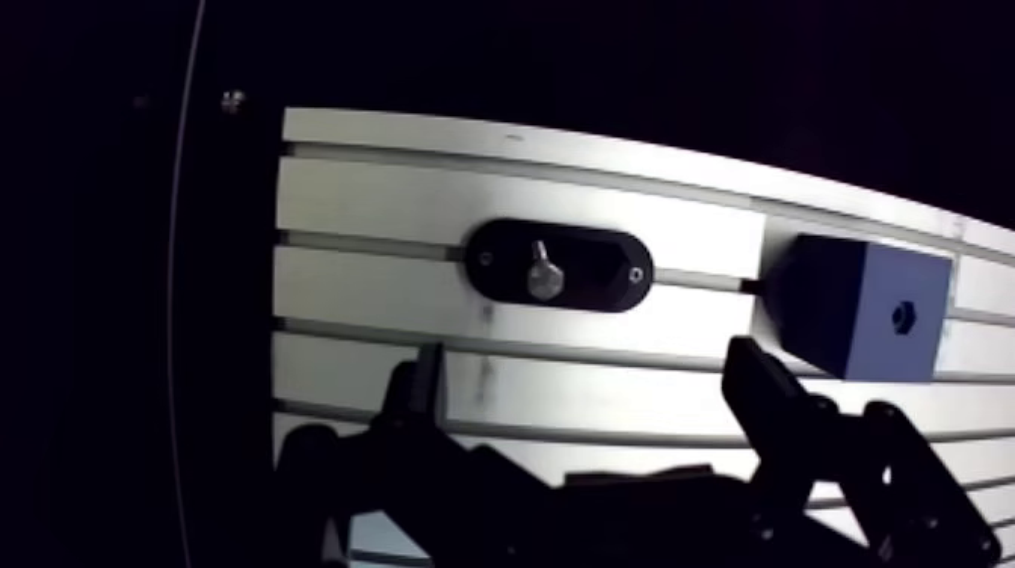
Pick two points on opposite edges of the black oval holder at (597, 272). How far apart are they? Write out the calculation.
Actual size ≈ 10.6 cm
Edge pixels: (460, 255), (654, 276)
Apparent size = √((654 - 460)² + (276 - 255)²) = 195 px
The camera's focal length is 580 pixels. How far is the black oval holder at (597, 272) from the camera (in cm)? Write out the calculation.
Depth = focal length × actual size / apparent size = 580 × 10.6 / 195 = 31.5 cm
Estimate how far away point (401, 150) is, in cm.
30.9
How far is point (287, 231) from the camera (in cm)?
31.8
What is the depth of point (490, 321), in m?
0.321
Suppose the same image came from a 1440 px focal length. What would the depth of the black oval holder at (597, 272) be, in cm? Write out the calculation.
Depth = focal length × actual size / apparent size = 1440 × 10.6 / 195 = 78.3 cm
